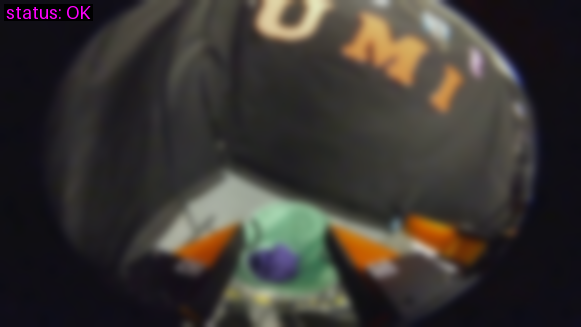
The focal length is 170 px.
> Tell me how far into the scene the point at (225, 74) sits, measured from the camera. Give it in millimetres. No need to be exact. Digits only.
651
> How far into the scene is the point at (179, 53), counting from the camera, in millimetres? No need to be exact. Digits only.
429
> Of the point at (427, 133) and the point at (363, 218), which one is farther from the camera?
point at (363, 218)
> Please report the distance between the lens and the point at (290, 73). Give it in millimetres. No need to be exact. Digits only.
597
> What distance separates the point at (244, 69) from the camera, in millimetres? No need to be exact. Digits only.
619
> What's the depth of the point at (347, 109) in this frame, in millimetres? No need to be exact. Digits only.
649
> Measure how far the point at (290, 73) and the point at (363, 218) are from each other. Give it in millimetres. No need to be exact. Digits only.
1116
